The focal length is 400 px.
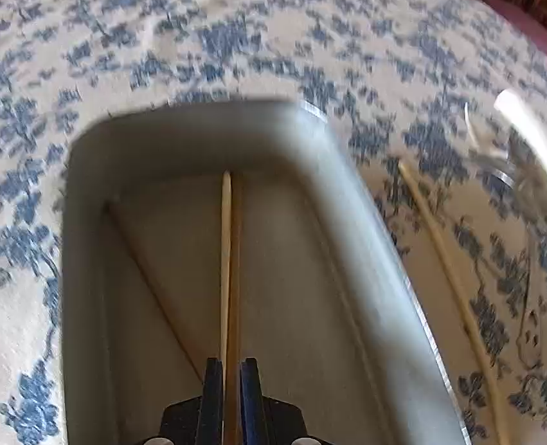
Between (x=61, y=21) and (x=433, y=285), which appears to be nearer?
(x=433, y=285)

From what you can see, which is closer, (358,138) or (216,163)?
(216,163)

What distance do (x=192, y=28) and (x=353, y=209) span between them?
281 mm

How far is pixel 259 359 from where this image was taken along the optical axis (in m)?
0.165

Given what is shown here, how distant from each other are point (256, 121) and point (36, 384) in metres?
0.166

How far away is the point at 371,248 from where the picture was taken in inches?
6.27

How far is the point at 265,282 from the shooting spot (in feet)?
0.619

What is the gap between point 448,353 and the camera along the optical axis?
7.07 inches

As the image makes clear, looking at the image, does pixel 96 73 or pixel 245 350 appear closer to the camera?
pixel 245 350

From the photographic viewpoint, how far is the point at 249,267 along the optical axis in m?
0.192

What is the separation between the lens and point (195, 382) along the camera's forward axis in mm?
155

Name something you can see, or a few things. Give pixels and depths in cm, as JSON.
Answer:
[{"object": "brown chopstick", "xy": [233, 273], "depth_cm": 18.8}]

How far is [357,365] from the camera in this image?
0.169 m

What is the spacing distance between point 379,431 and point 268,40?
332 mm

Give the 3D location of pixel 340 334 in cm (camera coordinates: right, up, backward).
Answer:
(3.2, -5.2, -17.8)

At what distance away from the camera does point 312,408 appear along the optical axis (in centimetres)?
15.5

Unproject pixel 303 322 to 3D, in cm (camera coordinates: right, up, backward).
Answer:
(1.4, -4.6, -17.9)

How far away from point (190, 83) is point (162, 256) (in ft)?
0.520
